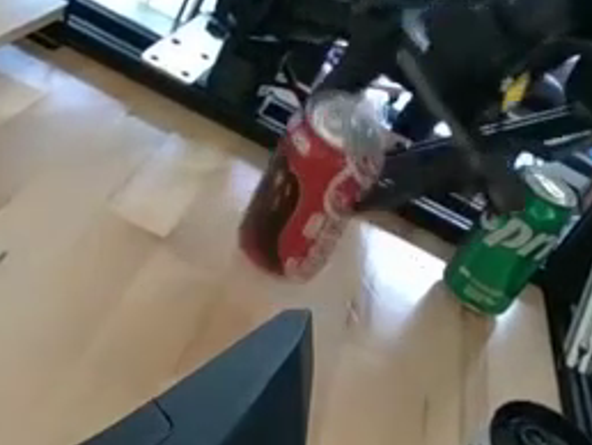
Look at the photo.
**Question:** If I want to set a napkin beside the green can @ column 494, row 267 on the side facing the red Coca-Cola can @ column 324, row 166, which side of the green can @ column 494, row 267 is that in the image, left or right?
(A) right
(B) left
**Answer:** B

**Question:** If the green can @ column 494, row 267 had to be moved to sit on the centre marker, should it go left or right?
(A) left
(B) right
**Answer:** A

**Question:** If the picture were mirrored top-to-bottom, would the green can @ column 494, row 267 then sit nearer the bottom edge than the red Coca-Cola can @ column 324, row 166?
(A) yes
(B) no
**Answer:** B

